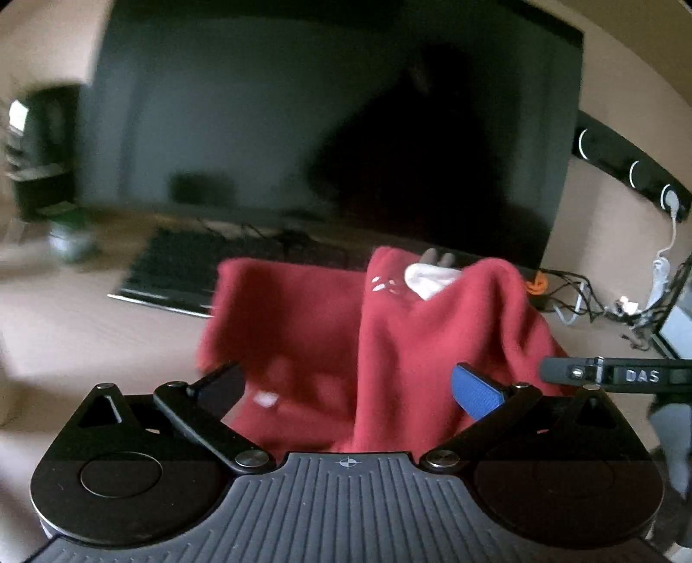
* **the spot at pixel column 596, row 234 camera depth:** 0.513 meters.
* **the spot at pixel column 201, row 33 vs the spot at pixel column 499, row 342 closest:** The spot at pixel column 499, row 342.
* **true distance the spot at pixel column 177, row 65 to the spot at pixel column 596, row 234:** 0.775 meters.
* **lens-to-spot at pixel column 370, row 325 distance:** 0.233 meters.
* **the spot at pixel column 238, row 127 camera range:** 0.345 meters.
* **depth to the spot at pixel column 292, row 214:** 0.394 meters.
